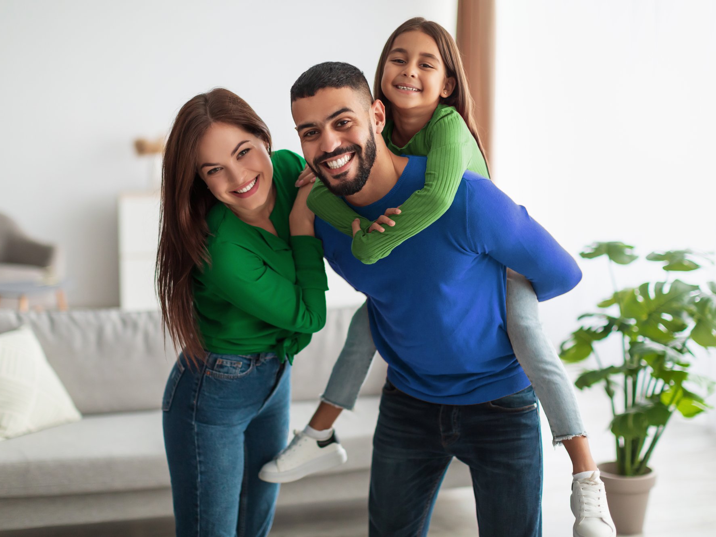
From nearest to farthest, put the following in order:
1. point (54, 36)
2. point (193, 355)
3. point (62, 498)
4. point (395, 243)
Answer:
point (395, 243), point (193, 355), point (62, 498), point (54, 36)

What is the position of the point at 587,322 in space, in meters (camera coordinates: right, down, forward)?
(1.64, 0.39, 4.88)

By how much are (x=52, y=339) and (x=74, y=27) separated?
4460mm

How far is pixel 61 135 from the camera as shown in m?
6.19

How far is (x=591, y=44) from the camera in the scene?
4.35 m

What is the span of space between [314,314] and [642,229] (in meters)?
3.08

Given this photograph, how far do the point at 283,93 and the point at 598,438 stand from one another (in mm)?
4446

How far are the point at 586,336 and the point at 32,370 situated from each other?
6.68 ft

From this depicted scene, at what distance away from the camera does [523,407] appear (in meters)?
1.45

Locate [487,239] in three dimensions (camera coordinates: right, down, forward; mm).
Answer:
(243, -54, 1279)

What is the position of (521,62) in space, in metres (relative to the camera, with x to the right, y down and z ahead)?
(1.25, -1.57, 5.19)

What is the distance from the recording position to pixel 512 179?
5.42 m

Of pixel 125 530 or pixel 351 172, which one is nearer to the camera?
pixel 351 172

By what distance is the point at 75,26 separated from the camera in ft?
20.1

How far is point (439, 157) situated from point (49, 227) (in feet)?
18.9

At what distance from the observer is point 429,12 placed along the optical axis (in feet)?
21.7

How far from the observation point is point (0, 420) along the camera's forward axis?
2359 millimetres

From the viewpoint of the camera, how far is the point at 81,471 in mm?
2241

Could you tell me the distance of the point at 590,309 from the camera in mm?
4522

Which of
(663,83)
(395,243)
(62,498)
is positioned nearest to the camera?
(395,243)

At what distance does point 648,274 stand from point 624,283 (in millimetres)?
192

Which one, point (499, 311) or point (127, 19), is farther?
point (127, 19)

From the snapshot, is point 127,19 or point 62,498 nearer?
point 62,498
